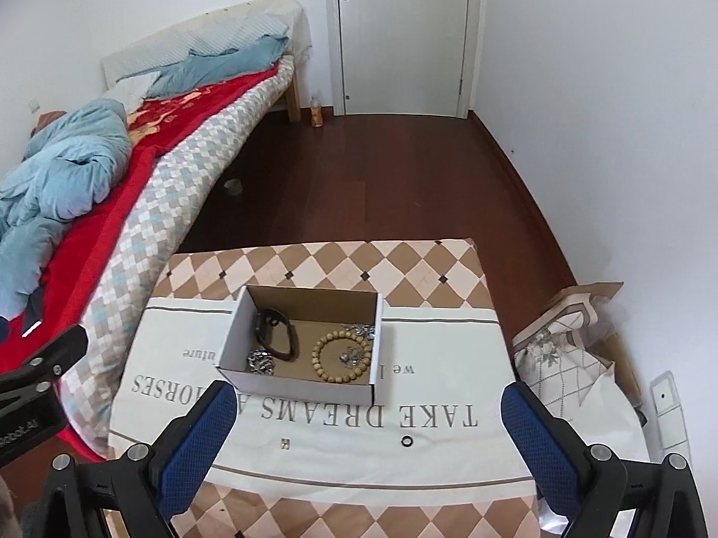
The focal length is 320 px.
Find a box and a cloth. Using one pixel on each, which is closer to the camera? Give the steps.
Box: at (317, 312), depth ~ 42.8 cm
Cloth: at (113, 255), depth ~ 51.1 cm
Compare the depths: 42.8 < 51.1
Closer: box
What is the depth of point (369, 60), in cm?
166.1
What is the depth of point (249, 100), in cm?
106.2
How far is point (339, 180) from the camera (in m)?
1.452
